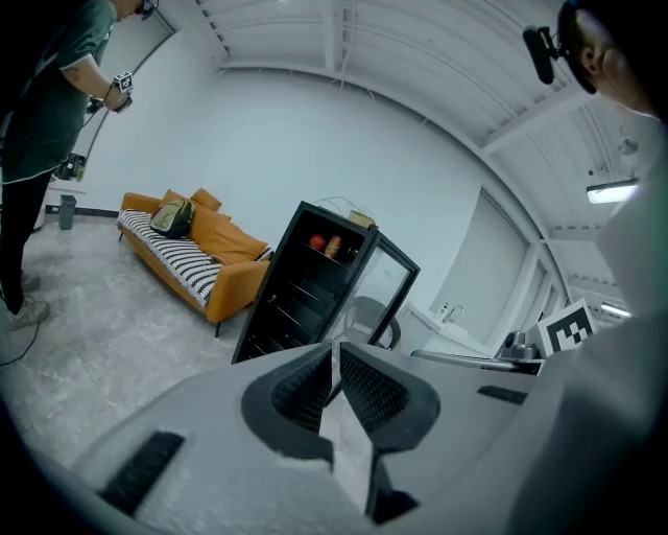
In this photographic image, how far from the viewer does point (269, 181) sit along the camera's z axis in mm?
1318

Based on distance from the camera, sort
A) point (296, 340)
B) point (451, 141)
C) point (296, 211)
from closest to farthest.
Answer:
point (296, 211), point (296, 340), point (451, 141)

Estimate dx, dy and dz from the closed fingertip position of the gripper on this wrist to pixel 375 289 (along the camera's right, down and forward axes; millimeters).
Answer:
(163, 46, 529)

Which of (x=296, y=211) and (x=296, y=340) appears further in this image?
(x=296, y=340)

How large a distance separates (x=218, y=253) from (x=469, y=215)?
2.436 metres

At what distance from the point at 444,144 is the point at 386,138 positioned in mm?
697

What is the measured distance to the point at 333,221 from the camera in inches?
24.09

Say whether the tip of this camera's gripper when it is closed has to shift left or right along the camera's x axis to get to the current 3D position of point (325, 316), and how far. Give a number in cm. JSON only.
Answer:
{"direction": "left", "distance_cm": 4.0}

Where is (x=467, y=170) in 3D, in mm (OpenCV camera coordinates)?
(1502, -1080, 1299)

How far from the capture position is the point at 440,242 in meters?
1.370

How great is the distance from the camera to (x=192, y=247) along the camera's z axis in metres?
1.039

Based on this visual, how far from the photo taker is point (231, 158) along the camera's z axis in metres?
1.280

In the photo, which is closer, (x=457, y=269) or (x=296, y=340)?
(x=296, y=340)

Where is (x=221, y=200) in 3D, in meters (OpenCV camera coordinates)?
(-1.135, -0.669, 1.325)

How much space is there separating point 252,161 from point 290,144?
0.418 meters

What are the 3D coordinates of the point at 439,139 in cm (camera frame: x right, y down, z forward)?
(117.4, -141.0, 126.6)

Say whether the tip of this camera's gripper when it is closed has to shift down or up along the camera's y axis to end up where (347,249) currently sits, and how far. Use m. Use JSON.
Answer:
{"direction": "up", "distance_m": 0.133}

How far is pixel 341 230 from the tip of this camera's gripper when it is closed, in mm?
580

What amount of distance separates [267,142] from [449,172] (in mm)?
1908

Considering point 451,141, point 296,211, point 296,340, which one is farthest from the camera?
point 451,141

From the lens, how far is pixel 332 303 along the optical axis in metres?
0.543

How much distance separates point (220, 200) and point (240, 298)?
3.481 feet

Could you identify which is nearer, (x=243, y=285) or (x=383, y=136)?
(x=243, y=285)

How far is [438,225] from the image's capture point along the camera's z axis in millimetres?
1353

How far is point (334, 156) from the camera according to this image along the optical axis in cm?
129.9

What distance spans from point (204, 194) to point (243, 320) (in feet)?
4.352

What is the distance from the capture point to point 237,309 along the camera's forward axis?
1.053 m
